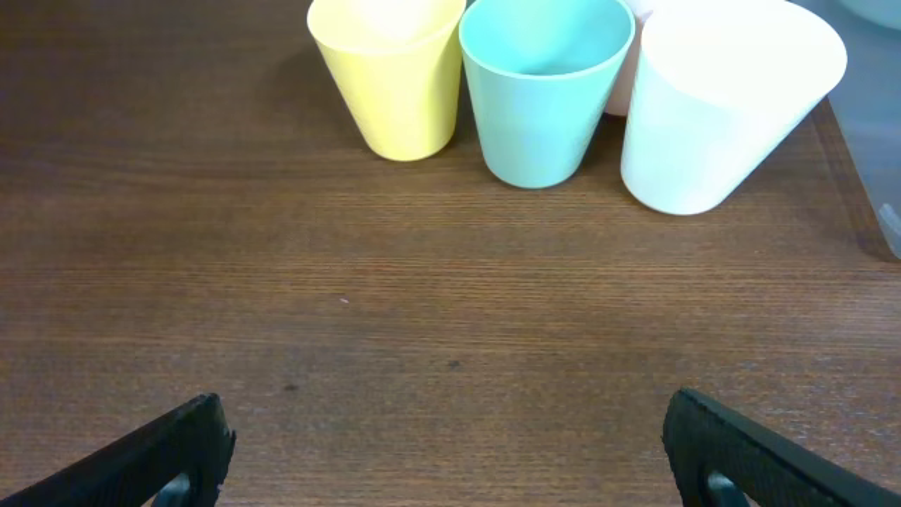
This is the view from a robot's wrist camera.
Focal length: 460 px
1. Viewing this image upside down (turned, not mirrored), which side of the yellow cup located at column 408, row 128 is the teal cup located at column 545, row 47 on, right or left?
left
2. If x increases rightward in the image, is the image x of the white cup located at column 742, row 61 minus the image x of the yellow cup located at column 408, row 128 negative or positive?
positive
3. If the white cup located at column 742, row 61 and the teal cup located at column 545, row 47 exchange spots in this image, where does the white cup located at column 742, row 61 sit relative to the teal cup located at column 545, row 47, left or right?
left
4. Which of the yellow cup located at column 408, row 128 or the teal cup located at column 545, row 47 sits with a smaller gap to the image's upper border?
the teal cup
